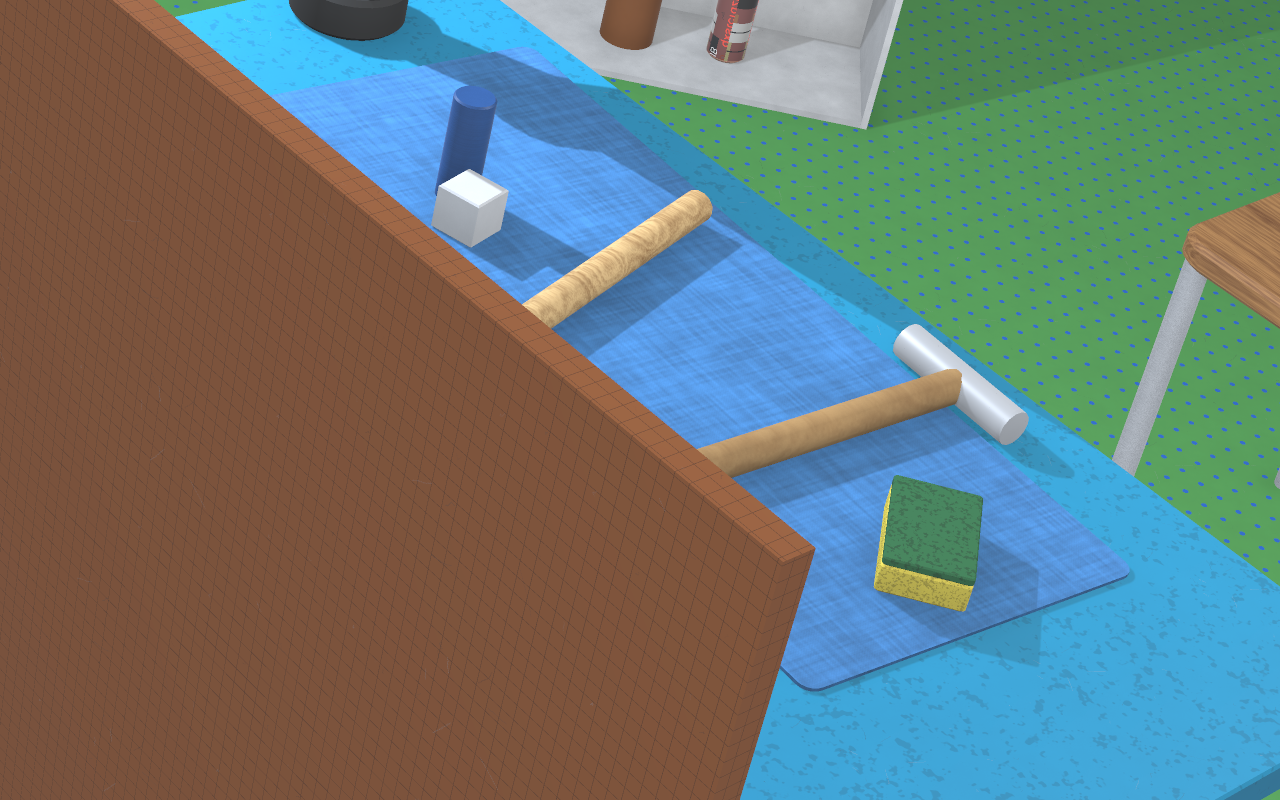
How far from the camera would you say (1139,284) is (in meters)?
4.01

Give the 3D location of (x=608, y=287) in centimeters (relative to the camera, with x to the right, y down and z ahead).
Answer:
(-2.2, -7.8, 217.7)

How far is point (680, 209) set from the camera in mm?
2249

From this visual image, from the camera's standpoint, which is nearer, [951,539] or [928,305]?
[951,539]

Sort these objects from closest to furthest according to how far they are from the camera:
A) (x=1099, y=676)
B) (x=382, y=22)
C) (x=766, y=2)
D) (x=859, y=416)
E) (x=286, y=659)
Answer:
(x=286, y=659) < (x=1099, y=676) < (x=859, y=416) < (x=382, y=22) < (x=766, y=2)

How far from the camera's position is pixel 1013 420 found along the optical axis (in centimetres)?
213.0

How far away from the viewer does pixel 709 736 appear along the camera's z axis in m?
1.40

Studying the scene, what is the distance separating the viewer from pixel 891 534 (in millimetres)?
1982

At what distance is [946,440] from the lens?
6.982 ft

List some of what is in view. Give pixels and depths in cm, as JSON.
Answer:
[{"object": "hammer", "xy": [880, 410], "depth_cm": 210.6}, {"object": "block", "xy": [469, 208], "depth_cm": 218.4}]

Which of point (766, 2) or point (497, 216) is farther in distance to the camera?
point (766, 2)

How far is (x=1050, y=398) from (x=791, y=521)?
178.6cm

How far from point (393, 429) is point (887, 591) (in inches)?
21.37

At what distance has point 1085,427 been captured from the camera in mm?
3724

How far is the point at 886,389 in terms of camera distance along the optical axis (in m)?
2.12

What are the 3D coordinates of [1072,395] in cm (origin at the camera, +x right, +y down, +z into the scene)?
(51.8, -0.5, 377.4)

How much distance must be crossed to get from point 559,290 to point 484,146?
0.14 metres

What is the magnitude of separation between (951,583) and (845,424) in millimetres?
167
